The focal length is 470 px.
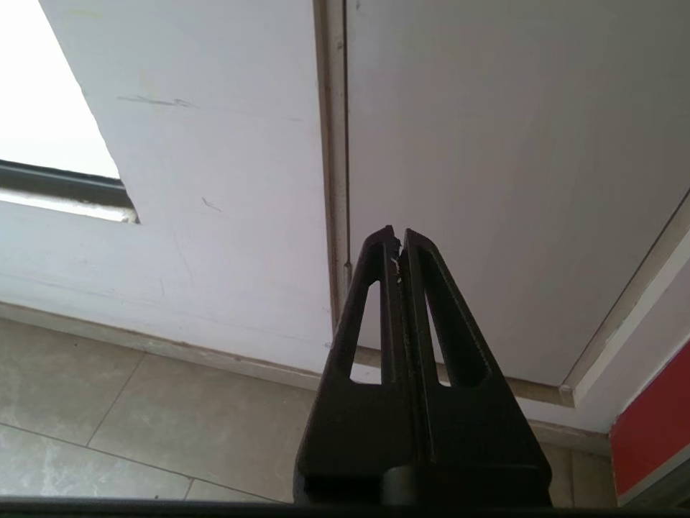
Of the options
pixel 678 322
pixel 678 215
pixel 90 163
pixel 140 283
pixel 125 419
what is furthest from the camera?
pixel 125 419

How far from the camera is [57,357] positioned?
135.3cm

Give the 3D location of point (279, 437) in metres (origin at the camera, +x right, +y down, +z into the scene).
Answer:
(-0.165, 0.451, 1.181)

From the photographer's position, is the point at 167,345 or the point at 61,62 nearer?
the point at 61,62

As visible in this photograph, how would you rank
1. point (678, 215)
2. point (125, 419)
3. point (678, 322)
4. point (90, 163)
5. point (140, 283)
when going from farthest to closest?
point (125, 419), point (140, 283), point (90, 163), point (678, 322), point (678, 215)

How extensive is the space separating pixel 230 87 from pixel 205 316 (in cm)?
63.9

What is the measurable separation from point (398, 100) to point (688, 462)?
29.14 inches

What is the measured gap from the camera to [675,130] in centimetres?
58.4

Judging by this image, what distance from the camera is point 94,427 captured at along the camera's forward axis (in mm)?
1208

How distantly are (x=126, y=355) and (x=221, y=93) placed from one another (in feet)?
3.115

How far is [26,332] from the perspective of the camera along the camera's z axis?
1413 mm

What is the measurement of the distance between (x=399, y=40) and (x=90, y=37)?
44.3 centimetres

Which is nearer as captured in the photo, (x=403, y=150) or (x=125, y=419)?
(x=403, y=150)

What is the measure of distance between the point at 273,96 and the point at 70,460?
1045 millimetres

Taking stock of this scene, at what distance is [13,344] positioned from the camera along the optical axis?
4.538ft

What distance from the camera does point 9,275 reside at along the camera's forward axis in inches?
49.97

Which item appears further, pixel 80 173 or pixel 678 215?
pixel 80 173

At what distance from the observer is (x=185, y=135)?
763mm

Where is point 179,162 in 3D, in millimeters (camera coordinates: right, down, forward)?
(-282, -166, 807)

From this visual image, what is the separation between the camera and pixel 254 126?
71.5 centimetres

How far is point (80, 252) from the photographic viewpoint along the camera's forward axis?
1091mm

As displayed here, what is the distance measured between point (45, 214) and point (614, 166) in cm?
109.0

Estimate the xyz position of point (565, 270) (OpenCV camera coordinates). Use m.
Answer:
(0.383, 0.020, 0.800)
